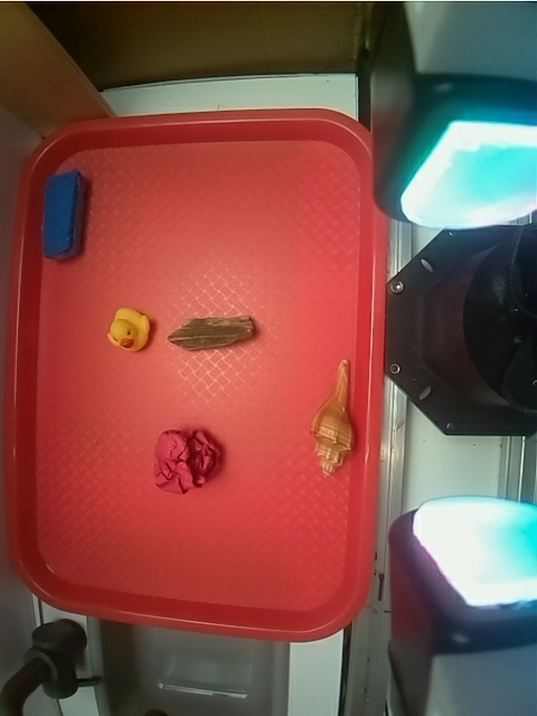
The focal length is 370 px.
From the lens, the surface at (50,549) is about 309 mm away.
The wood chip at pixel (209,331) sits 285 mm from the camera.
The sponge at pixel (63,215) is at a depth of 296 mm.
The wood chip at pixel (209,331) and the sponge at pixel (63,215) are 161 mm apart.
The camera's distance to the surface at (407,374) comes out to 266 mm.
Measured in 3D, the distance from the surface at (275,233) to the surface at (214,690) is 398 mm.
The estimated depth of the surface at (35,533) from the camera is 310 mm.
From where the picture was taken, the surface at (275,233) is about 291 mm away.
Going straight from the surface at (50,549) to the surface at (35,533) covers 20 mm.
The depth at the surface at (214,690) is 307 mm.
